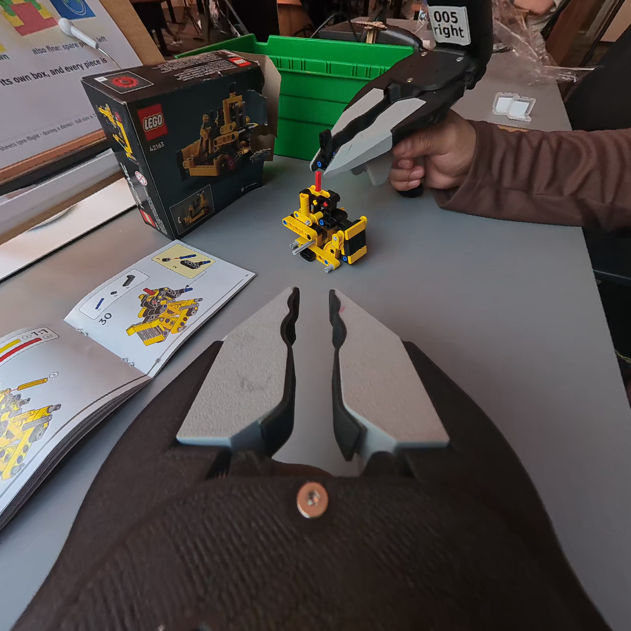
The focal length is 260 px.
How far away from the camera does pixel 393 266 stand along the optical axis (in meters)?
0.259

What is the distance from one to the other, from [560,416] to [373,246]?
20.0cm

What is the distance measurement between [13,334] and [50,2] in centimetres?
26.5

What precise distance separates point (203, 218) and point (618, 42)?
4.642 feet

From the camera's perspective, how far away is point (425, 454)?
0.202ft

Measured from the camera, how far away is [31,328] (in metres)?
0.192

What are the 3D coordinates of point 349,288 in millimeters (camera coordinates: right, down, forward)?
(31, -24, 240)

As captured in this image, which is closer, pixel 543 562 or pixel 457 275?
pixel 543 562

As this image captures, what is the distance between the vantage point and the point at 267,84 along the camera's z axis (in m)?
0.284

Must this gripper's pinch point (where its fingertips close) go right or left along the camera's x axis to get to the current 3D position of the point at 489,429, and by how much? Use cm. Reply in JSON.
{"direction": "right", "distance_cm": 4.4}

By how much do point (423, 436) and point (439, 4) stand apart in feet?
1.071

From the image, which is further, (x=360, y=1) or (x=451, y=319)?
(x=360, y=1)

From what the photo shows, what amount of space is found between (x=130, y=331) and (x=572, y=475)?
1.000ft

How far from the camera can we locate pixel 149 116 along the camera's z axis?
19.1 centimetres

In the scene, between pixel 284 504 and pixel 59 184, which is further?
pixel 59 184

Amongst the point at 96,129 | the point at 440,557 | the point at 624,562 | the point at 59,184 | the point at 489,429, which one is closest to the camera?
the point at 440,557

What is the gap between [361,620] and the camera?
3.7 centimetres

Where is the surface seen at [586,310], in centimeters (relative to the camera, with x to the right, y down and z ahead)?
(23.5, -0.5, 22.9)

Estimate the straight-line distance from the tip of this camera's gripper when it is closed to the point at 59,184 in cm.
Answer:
21.5

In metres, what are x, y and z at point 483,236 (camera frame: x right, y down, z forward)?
(0.184, -0.087, 0.291)

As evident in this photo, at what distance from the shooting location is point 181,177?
24.1 cm

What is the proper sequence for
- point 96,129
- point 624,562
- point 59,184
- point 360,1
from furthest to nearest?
point 360,1, point 96,129, point 59,184, point 624,562

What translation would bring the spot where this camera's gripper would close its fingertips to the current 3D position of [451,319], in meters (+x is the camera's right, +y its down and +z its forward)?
(0.114, 0.018, 0.069)

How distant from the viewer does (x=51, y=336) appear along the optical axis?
0.625 ft

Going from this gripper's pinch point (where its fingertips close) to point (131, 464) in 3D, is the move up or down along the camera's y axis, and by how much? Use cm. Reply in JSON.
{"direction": "down", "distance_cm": 4.8}

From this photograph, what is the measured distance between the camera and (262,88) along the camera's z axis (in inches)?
11.39

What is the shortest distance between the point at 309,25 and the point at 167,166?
0.909 metres
